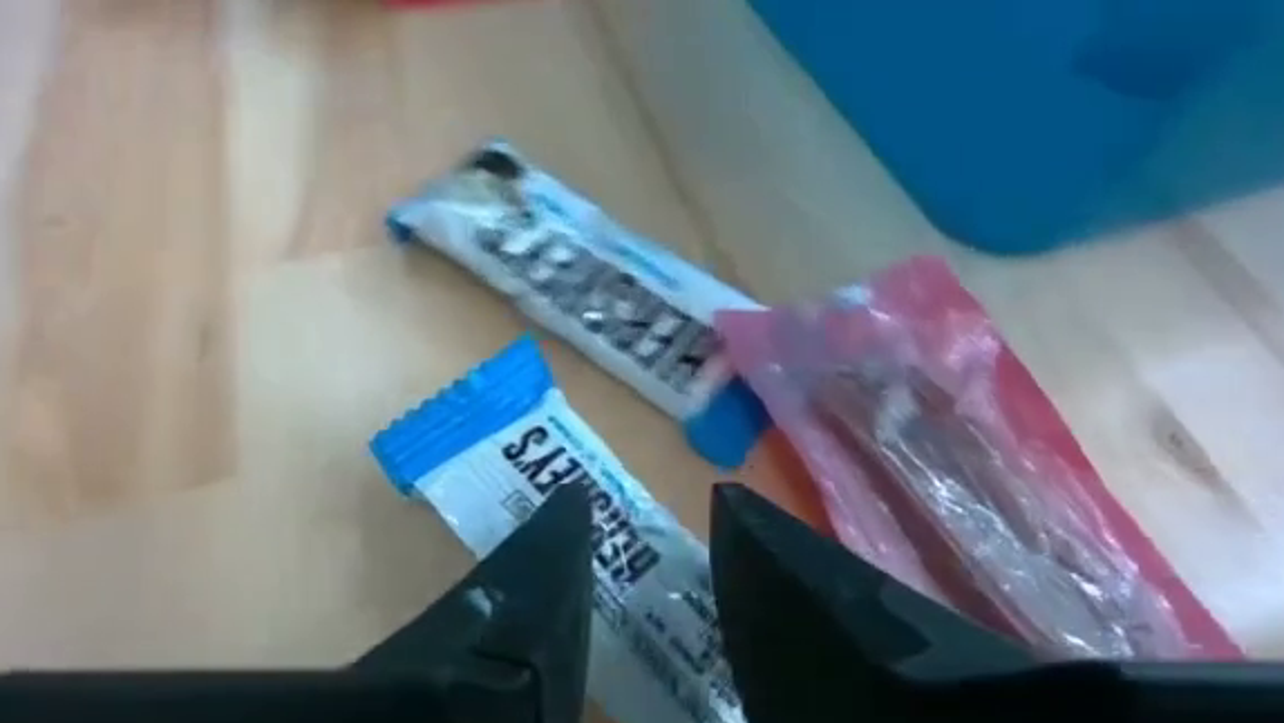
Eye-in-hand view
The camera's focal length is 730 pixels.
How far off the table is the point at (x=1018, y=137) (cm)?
Around 3.2 cm

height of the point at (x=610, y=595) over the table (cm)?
Around 1.6 cm

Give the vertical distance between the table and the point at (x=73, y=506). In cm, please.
Around 0.0 cm

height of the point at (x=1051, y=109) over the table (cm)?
Around 4.0 cm

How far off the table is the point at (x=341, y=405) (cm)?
Around 0.0 cm

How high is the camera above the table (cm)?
Around 11.7 cm

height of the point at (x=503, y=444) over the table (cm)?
Around 1.9 cm

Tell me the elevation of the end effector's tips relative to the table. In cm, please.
Around 1.6 cm

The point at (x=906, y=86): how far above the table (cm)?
Around 2.2 cm

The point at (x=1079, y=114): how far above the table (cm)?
Around 4.0 cm

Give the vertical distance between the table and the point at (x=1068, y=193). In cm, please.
Around 2.0 cm

